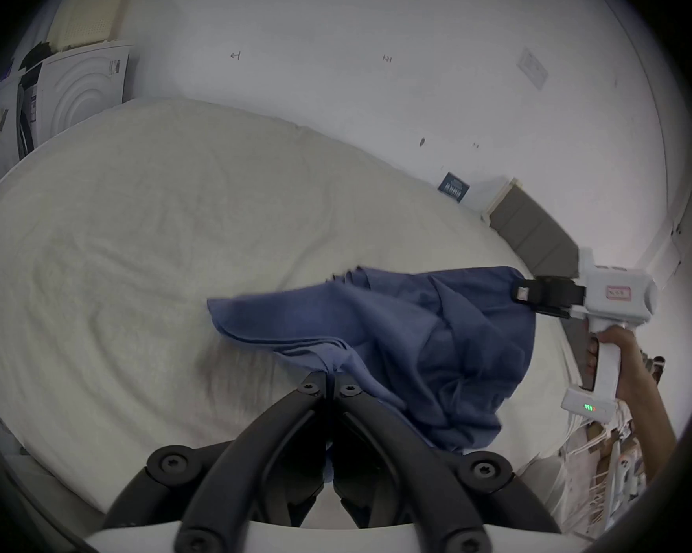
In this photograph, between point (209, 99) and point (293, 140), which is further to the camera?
point (209, 99)

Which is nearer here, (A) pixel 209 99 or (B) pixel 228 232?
(B) pixel 228 232

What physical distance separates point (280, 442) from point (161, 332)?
187 mm

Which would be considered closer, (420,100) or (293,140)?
(293,140)

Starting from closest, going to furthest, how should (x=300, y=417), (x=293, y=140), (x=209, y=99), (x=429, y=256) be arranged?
(x=300, y=417) < (x=429, y=256) < (x=293, y=140) < (x=209, y=99)

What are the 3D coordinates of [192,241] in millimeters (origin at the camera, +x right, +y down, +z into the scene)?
(-193, -44, 237)

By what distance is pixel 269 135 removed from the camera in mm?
573

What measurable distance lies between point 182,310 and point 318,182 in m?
0.399

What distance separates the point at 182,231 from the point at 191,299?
0.352 feet

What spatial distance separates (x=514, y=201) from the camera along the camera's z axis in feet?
3.149

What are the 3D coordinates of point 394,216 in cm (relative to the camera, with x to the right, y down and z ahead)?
(12.1, -14.9, 53.4)

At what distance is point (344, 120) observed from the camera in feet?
2.827

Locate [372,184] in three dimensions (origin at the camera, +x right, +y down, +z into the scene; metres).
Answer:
(0.081, -0.274, 0.626)

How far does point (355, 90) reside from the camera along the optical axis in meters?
0.761

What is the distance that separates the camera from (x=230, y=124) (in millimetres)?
535

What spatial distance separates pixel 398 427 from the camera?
0.063 metres

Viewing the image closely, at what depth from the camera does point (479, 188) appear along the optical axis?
1.104 meters

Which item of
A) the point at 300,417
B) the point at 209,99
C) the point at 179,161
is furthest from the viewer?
the point at 209,99

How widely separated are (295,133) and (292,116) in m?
0.261

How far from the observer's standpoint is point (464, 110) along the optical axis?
0.800 meters

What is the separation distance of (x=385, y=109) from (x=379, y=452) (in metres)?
1.137

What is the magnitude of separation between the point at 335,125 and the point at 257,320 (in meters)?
1.000

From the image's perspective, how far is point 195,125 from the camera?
448 millimetres
